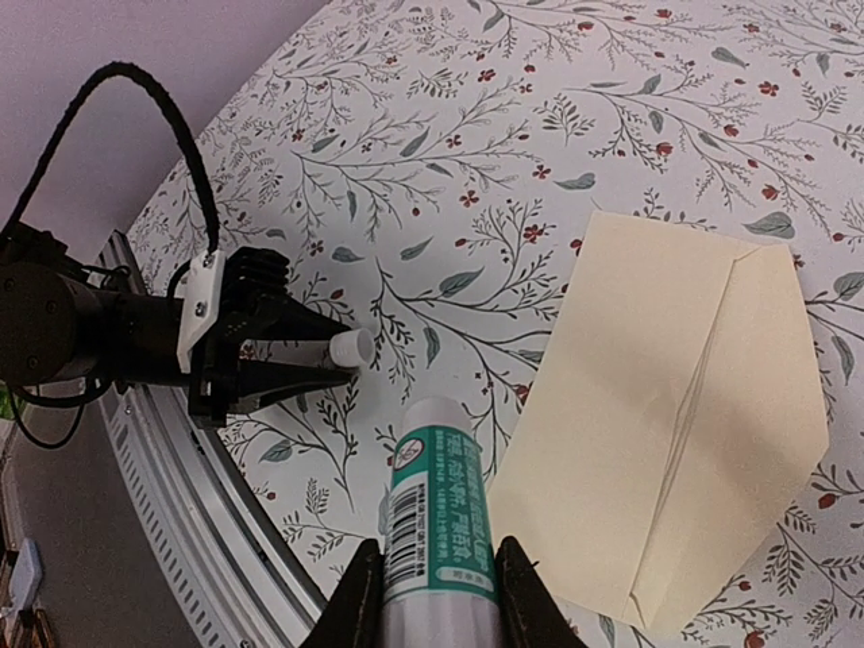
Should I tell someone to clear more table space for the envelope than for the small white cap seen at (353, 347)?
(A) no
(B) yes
B
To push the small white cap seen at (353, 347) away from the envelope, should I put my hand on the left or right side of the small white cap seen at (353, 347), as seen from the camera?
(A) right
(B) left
A
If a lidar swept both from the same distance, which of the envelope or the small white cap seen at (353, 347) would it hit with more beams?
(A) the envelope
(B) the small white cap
A
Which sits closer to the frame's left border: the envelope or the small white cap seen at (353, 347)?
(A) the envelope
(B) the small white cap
B
